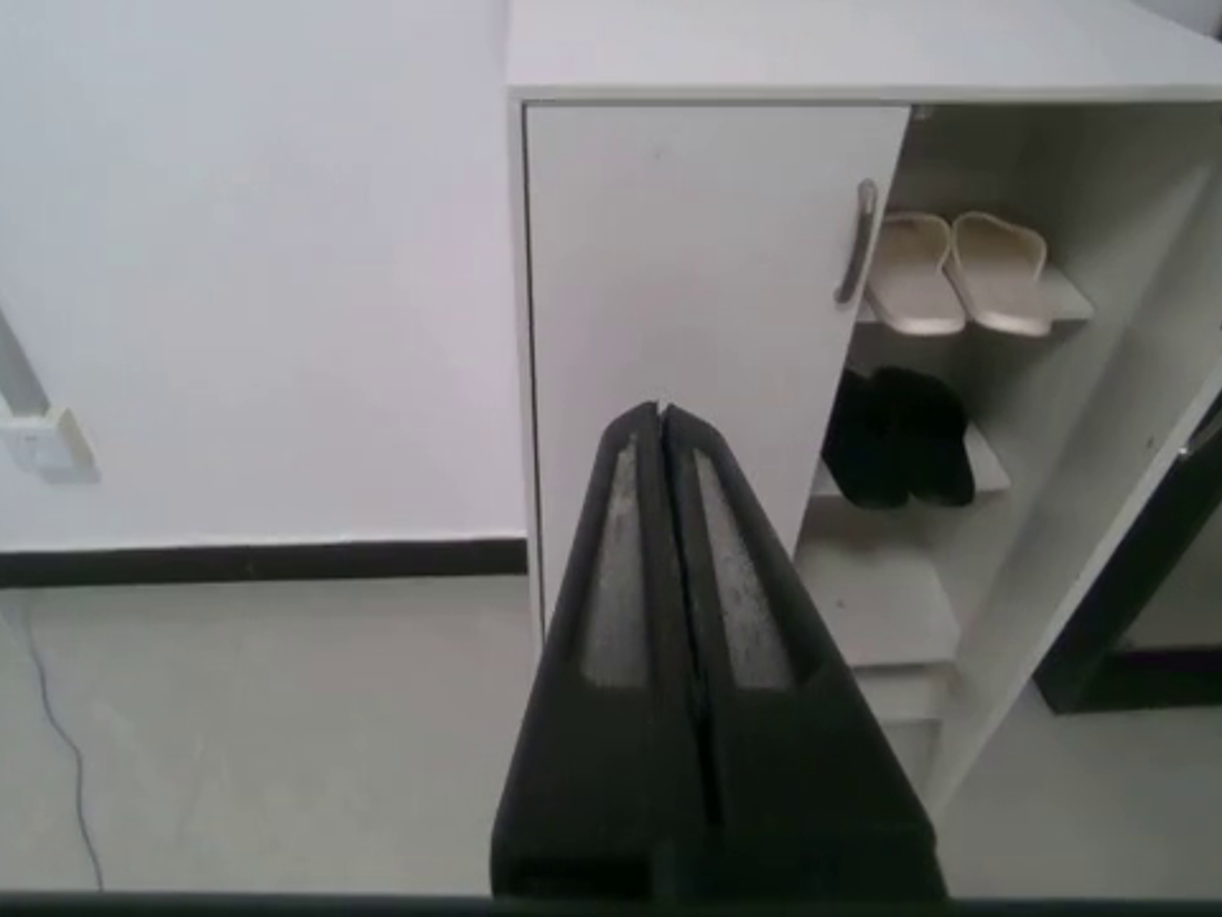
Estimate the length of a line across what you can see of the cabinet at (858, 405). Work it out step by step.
True span ≈ 53.5 cm
Opposite edges: (525, 405), (1207, 405)
Span in the image = 1207 - 525 = 682 px
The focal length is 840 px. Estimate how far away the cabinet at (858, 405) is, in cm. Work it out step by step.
Distance = focal length * true span / span in the image = 840 * 53.5 / 682 = 65.9 cm
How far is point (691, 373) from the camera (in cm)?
67.4
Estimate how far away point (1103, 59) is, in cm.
57.8
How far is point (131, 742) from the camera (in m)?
1.069
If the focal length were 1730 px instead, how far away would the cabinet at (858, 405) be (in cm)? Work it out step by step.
Distance = focal length * true span / span in the image = 1730 * 53.5 / 682 = 135.7 cm
